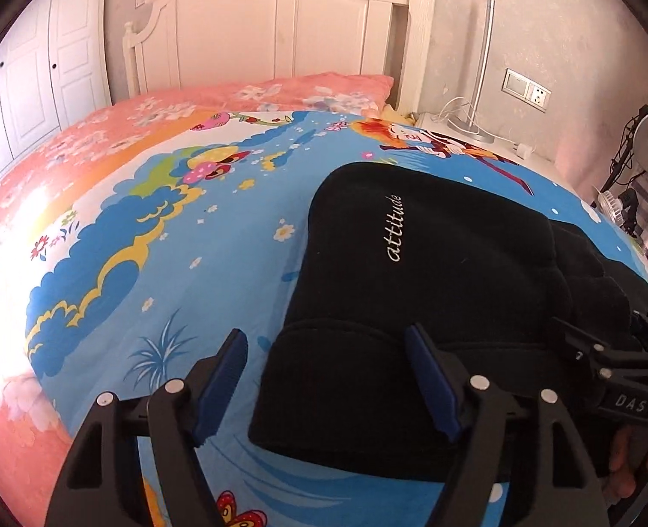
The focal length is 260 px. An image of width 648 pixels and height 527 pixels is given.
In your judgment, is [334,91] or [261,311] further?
[334,91]

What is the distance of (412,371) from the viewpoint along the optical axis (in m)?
0.100

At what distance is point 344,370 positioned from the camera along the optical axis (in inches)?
3.89

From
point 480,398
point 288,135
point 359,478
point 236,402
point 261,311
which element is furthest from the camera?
point 288,135

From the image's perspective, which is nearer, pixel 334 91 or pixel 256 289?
pixel 256 289

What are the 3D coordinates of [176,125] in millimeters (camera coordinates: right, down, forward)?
(-321, -301, 452)

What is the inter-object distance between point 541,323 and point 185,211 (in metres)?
0.315

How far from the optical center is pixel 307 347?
10.3 cm

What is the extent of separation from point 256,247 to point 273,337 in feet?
0.262

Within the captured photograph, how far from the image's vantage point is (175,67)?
0.826 meters

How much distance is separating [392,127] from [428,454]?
47.6 cm

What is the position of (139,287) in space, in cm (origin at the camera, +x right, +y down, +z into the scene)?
(-14.4, 1.9, 17.0)

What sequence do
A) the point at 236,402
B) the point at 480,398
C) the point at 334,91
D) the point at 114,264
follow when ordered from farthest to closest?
1. the point at 334,91
2. the point at 114,264
3. the point at 236,402
4. the point at 480,398

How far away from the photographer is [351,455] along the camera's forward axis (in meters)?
0.090

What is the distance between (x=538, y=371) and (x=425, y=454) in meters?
0.082

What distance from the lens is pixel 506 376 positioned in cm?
10.2

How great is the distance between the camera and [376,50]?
1.953 ft

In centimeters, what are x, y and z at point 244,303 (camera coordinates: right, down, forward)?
(-5.1, 2.6, 16.2)

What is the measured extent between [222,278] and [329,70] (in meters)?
0.824

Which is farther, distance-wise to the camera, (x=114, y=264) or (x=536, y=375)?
(x=114, y=264)

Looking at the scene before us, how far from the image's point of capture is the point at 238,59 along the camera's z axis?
29.40 inches

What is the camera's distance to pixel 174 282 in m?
0.175
